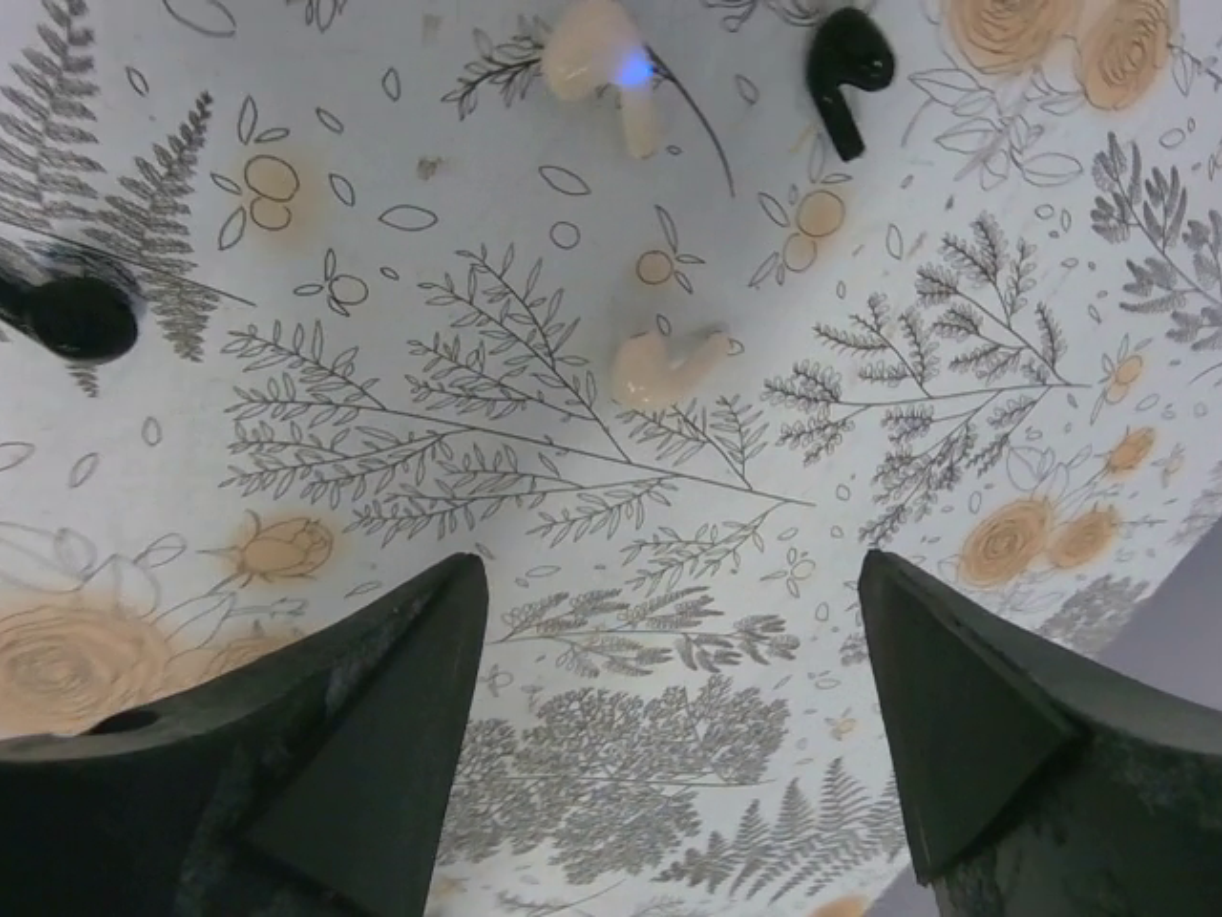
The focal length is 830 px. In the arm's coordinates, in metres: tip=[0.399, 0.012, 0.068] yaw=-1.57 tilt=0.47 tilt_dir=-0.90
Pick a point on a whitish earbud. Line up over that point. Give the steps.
Whitish earbud: pixel (653, 381)
Where the gripper would land: (575, 409)
Error right in the picture ≈ 0.020 m
Error up in the picture ≈ 0.004 m
Picture right, in the arm's axes = (cos(yaw), sin(yaw)) = (cos(-1.57), sin(-1.57)) = (0.001, -1.000)
Picture up, in the arm's axes = (-sin(yaw), cos(yaw)) = (1.000, 0.001)
Move = error right × picture right + error up × picture up = 0.020 × (0.001, -1.000) + 0.004 × (1.000, 0.001) = (0.004, -0.020) m
Target = tip + move = (0.399, 0.012) + (0.004, -0.020) = (0.403, -0.008) m
Distance to move = √(0.004² + (-0.020)²) = 0.02040 m
Lined up to begin with (within 0.02 m)? 0.02040 ≥ 0.02, so no
